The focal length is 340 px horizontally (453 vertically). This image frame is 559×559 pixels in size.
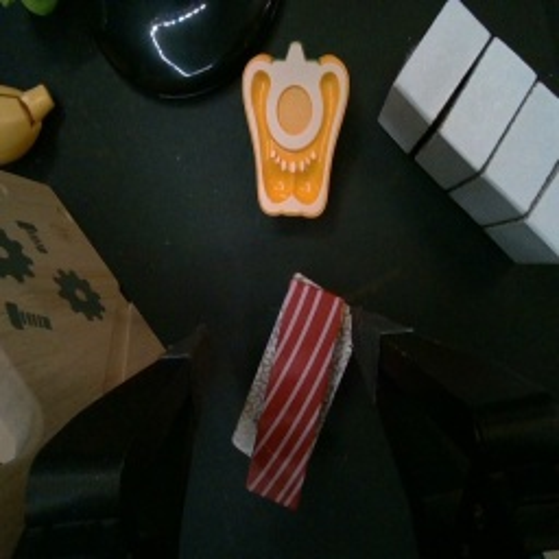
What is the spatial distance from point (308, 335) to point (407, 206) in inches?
2.88

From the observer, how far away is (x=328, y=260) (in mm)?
173

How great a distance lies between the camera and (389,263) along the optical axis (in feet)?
0.562

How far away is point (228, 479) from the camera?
184 millimetres

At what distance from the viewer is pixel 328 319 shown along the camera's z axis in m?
0.141

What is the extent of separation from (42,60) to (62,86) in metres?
0.014

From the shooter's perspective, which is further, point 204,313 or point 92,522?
point 204,313

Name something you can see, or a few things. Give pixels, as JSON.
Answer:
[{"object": "salmon sushi", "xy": [298, 389]}, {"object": "wooden board", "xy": [62, 295]}]

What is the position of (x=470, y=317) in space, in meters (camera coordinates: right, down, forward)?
(0.096, 0.013, 0.171)

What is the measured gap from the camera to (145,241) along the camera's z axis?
17.7cm

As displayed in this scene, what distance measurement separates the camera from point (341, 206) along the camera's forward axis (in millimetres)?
170

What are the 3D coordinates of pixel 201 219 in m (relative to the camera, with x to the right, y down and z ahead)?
(-0.040, -0.024, 0.174)

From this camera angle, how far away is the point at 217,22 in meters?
0.160

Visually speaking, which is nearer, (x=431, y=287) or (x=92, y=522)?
(x=92, y=522)

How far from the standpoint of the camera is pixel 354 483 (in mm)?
180

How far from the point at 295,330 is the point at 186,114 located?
0.099 meters

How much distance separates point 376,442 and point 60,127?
20.4cm
